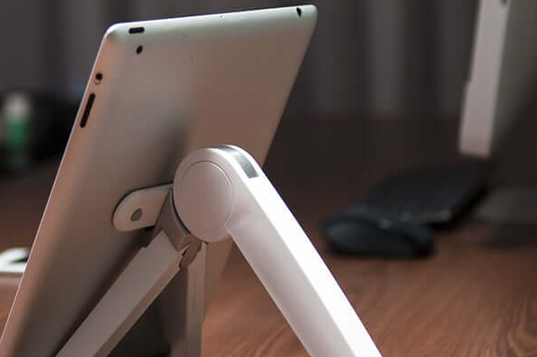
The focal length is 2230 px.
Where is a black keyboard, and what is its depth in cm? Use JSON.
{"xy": [431, 192], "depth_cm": 211.0}
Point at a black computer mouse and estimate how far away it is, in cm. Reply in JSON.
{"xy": [376, 233], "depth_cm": 189.1}
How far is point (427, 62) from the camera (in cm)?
335.2
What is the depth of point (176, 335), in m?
1.509
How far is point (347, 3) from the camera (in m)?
3.389
